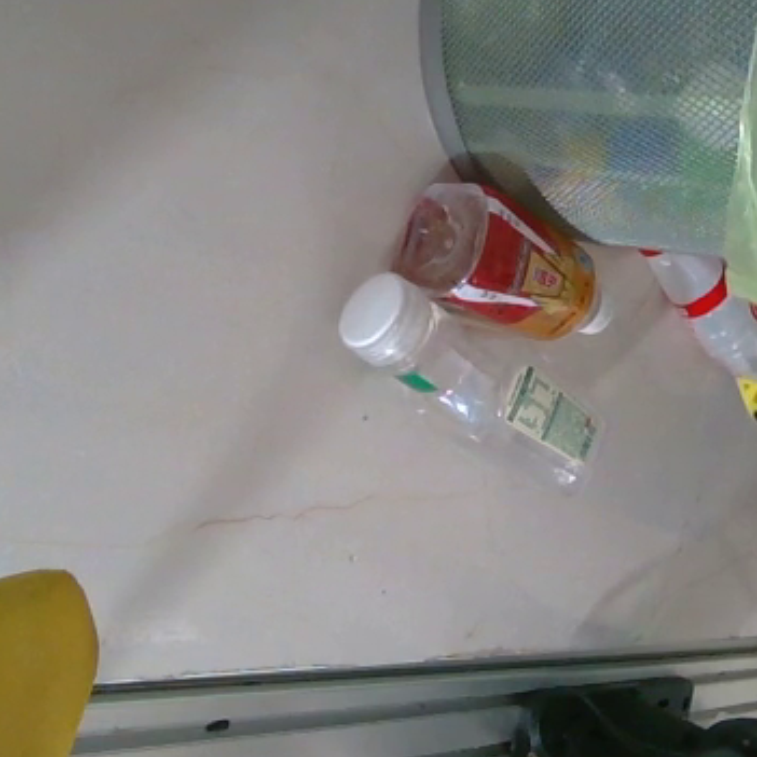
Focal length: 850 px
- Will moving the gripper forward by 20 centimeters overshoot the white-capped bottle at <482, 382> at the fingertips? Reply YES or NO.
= NO
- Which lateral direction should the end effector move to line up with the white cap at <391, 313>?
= left
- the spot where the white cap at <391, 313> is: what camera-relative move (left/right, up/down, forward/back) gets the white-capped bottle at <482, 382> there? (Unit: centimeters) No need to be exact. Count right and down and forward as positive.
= [-4, -3, -4]
